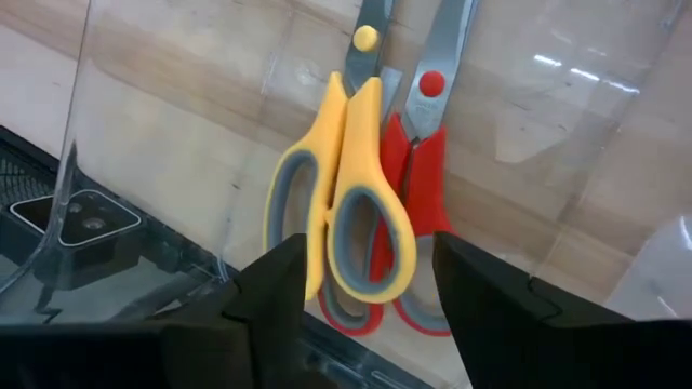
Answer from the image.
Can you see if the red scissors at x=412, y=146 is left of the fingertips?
No.
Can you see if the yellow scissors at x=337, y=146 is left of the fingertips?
Yes.
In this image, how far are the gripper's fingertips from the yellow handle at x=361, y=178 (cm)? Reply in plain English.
Straight-line range from the fingertips to the yellow handle at x=361, y=178: 3.7 cm.
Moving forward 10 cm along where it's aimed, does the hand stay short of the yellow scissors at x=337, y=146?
No.
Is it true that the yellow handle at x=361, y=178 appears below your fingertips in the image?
No.
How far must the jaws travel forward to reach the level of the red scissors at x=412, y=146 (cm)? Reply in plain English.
Counting only the direction the gripper points, the red scissors at x=412, y=146 is ahead of the jaw tips by 4.6 cm.
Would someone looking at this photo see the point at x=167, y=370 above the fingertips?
No.
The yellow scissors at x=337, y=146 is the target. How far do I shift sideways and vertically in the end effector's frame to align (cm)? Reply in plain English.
The in-plane displacement from the gripper axis to the yellow scissors at x=337, y=146 amounts to 1.3 cm left and 2.2 cm up.
